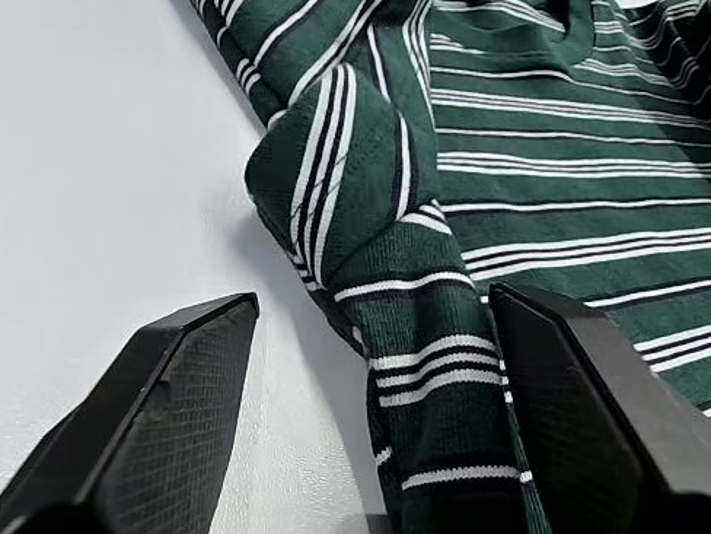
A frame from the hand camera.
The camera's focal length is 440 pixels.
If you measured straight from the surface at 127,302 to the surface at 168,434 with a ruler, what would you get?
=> roughly 6.1cm
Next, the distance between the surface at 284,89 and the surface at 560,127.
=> roughly 12.8cm
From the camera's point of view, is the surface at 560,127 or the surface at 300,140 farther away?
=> the surface at 560,127
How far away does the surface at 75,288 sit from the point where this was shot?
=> roughly 10.9cm
